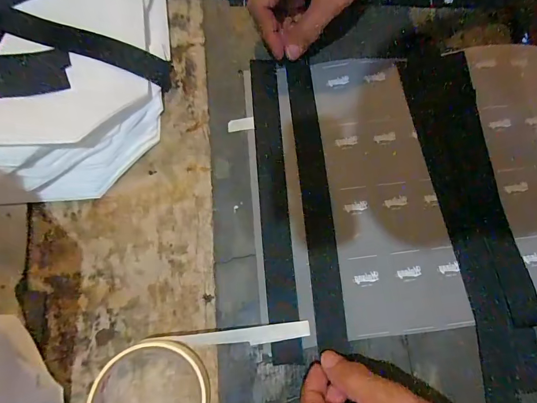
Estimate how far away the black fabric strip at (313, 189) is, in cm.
29.9
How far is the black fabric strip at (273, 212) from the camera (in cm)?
29.9
